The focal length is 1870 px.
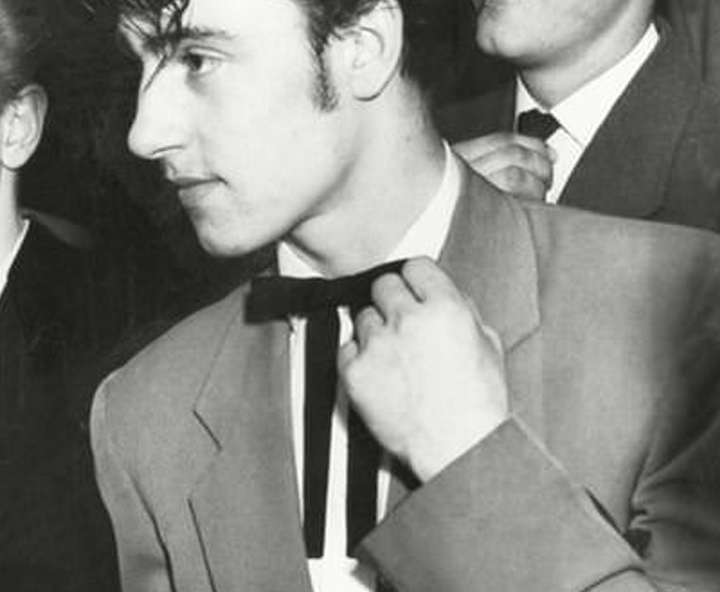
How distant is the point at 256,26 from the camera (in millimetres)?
2094

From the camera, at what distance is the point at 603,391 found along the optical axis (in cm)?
206

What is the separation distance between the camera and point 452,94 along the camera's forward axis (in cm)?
210

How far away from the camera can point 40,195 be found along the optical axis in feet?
6.99

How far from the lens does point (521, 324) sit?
207 cm

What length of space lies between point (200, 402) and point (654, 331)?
52 centimetres

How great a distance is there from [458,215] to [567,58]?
8.6 inches

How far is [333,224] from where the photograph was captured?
211 cm

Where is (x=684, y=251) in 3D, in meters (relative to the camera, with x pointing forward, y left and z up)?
(2.08, -0.36, 0.05)

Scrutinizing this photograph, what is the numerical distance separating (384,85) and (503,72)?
136 mm

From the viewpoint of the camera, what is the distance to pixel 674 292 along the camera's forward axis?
2.07 meters

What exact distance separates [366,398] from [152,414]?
9.8 inches

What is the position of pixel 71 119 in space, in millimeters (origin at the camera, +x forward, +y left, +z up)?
(2117, 326, 199)

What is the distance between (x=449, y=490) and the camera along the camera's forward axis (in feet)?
6.75

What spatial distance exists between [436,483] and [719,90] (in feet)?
1.76

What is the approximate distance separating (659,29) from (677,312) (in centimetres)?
32

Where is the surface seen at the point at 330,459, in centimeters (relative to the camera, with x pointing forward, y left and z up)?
(211, 3, -18)

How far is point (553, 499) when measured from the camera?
6.71 ft
